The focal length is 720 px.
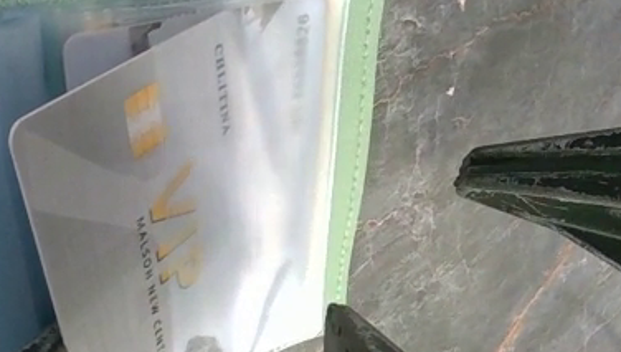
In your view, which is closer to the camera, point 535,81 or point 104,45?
point 104,45

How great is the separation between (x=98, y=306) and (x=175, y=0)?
59mm

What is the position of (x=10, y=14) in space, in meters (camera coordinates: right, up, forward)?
(-0.050, 0.027, 0.115)

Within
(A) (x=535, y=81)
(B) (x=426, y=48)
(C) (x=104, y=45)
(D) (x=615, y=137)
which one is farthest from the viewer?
(A) (x=535, y=81)

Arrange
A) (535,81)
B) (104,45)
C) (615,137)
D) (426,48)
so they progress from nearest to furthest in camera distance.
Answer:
1. (104,45)
2. (615,137)
3. (426,48)
4. (535,81)

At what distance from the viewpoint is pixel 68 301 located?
12.1 centimetres

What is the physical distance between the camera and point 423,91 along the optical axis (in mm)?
198

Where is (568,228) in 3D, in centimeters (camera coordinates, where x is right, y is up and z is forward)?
(6.7, -1.4, 19.7)

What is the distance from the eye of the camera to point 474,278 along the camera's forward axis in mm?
257

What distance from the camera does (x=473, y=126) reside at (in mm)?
221

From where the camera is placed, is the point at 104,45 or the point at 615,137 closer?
the point at 104,45

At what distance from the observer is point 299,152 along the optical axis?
0.543 ft

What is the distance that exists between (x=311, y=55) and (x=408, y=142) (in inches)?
2.13

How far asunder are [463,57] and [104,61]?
0.367 ft

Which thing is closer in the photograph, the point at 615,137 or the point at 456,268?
the point at 615,137

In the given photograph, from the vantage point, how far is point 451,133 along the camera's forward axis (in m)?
0.21

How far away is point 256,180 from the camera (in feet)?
0.52

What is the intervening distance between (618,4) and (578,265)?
11.2cm

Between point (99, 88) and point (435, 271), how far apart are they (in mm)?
148

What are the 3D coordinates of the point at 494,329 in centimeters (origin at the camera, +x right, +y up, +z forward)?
(7.0, -6.0, 28.3)

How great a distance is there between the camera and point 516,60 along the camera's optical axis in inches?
8.78

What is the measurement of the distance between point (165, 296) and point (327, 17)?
0.07 m

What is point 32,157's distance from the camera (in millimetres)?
111
